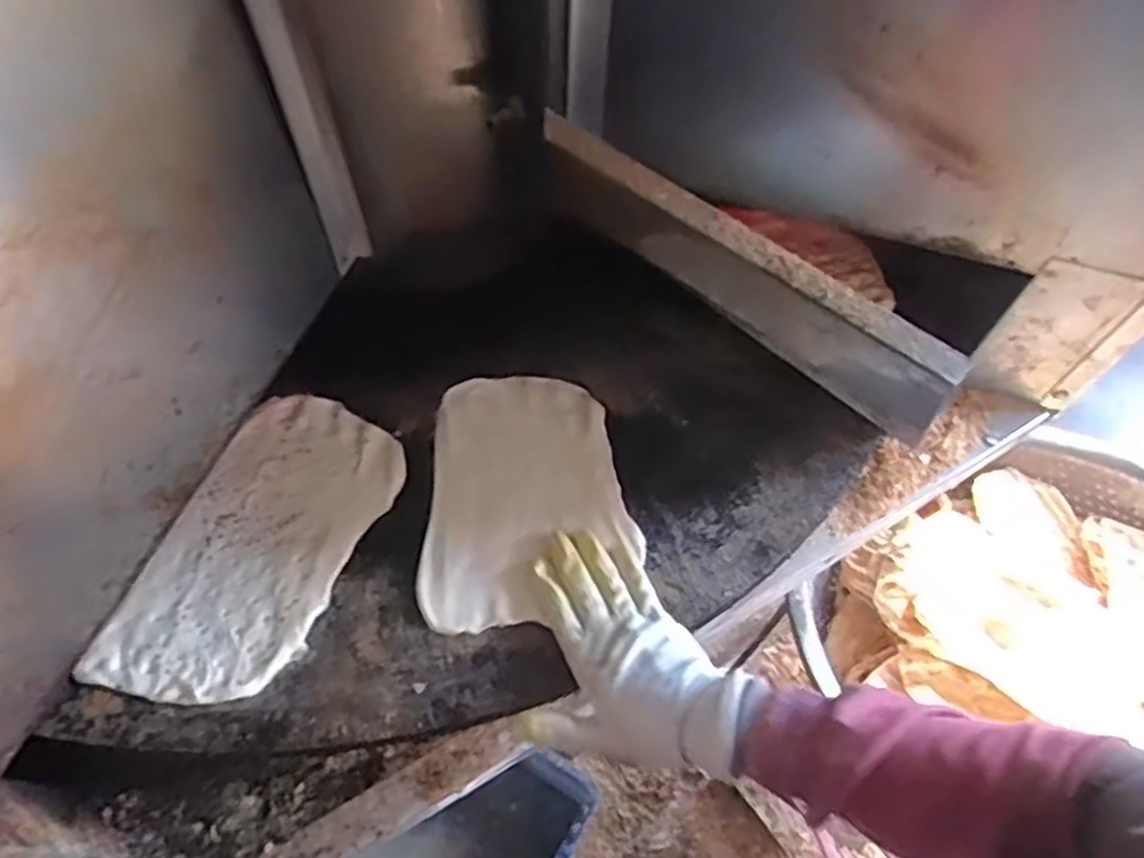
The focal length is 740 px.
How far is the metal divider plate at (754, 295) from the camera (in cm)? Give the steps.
Edge pixels: (550, 159), (952, 400)
Real size ~ 32.3 cm
Size in pixels = sqrt((952 - 550)**2 + (400 - 159)**2) = 469 px
Depth = focal length * real size / size in pixels = 740 * 32.3 / 469 = 51.0 cm
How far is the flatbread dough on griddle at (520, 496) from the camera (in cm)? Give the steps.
Edge pixels: (531, 376), (531, 622)
Real size ~ 19.3 cm
Size in pixels = 622 - 376 = 246 px
Depth = focal length * real size / size in pixels = 740 * 19.3 / 246 = 58.1 cm
